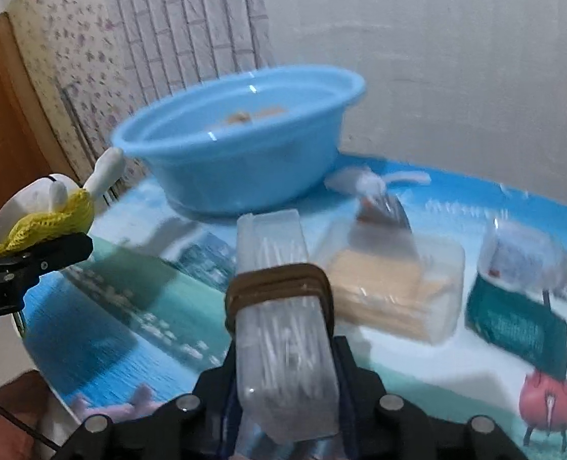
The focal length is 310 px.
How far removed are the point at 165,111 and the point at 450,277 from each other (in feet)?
1.155

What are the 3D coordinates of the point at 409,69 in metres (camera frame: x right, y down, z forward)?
(0.285, -0.379, 0.606)

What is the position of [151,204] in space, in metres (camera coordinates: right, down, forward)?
(-0.150, -0.031, 0.330)

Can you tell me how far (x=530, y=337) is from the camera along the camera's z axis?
0.131 meters

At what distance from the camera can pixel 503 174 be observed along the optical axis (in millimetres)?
634

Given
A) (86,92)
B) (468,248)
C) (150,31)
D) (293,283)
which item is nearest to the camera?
(293,283)

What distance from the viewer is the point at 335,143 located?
275 millimetres

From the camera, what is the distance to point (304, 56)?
70.1 cm

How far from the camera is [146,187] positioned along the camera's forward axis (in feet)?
1.224

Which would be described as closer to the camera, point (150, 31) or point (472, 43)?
point (472, 43)

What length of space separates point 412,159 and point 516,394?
0.724 m

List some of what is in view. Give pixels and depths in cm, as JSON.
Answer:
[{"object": "green packet", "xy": [516, 326], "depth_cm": 13.8}, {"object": "brown packet", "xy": [382, 210], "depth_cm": 18.6}, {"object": "small bottle", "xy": [531, 256], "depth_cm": 15.5}, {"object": "rabbit", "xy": [46, 210], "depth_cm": 14.4}]

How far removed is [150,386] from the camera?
0.516 feet

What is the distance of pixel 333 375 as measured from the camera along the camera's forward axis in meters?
0.081

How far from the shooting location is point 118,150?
0.195 metres

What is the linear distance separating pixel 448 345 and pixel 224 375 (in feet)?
0.430

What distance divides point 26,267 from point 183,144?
0.407 ft

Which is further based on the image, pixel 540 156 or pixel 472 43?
pixel 540 156
